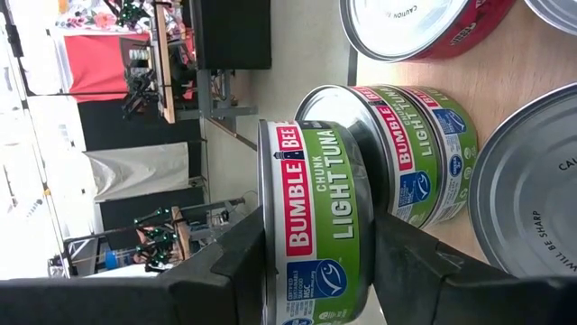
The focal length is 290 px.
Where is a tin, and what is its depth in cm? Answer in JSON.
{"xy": [381, 117], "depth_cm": 12.0}
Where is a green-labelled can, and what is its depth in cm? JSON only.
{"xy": [447, 116], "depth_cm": 13.6}
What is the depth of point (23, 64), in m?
3.42
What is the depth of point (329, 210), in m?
0.09
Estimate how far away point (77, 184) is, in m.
4.18
